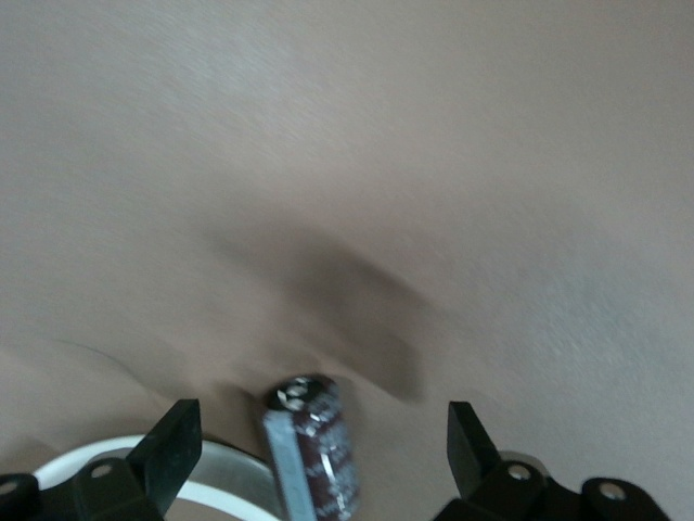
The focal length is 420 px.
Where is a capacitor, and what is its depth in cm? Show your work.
Pixel: (305, 426)
Opposite edges: (272, 460), (349, 442)
Size in the image = sqrt((349 - 272)**2 + (460 - 442)**2) = 79 px
Actual size ~ 2.8 cm
Depth = focal length * actual size / size in the image = 420 * 2.8 / 79 = 14.9 cm
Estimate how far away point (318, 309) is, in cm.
15.7
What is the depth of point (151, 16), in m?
0.134
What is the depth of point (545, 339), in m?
0.158
